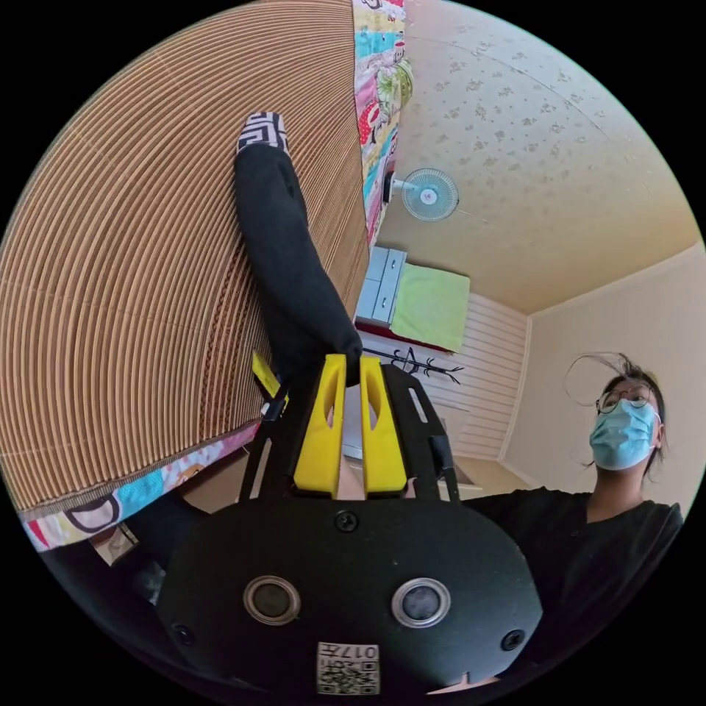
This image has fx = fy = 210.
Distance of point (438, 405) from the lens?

2.60 m

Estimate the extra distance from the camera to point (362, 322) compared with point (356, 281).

1.38 m

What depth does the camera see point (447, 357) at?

2.62 m

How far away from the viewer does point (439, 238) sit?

1.87 m

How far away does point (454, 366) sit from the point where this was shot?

2.62 m

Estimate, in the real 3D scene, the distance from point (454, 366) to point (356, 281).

2.12 m

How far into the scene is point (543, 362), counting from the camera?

2.30 m

